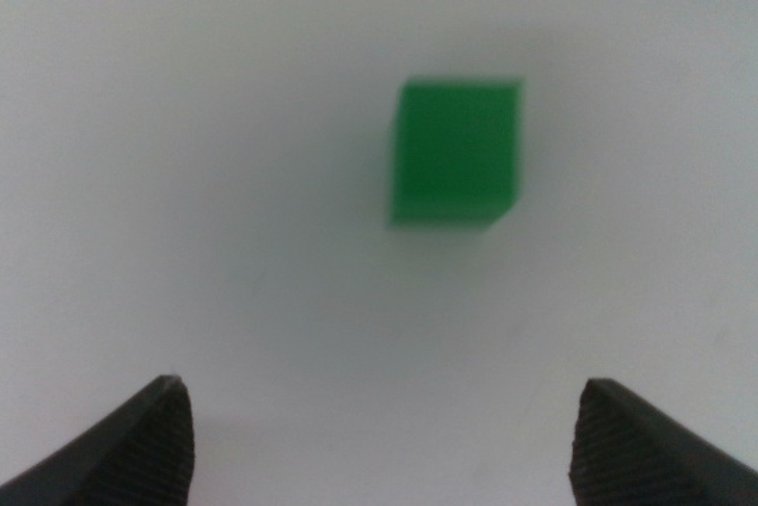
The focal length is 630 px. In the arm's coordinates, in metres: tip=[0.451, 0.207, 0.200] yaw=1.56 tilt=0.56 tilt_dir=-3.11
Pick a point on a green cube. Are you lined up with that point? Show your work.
Green cube: pixel (455, 183)
Spot straight below the gripper: (372, 400)
Error right in the picture ≈ 0.030 m
Error up in the picture ≈ 0.082 m
Picture right, in the arm's axes = (cos(yaw), sin(yaw)) = (cos(1.56), sin(1.56)) = (0.011, 1.000)
Picture up, in the arm's axes = (-sin(yaw), cos(yaw)) = (-1.000, 0.011)
Move = error right · picture right + error up · picture up = 0.030 · (0.011, 1.000) + 0.082 · (-1.000, 0.011) = (-0.082, 0.031) m
Goal = tip + move = (0.451, 0.207) + (-0.082, 0.031) = (0.369, 0.238) m
Length of the move = √((-0.082)² + 0.031²) = 0.088 m
Lined up (within 0.02 m)? 0.088 ≥ 0.02, so no
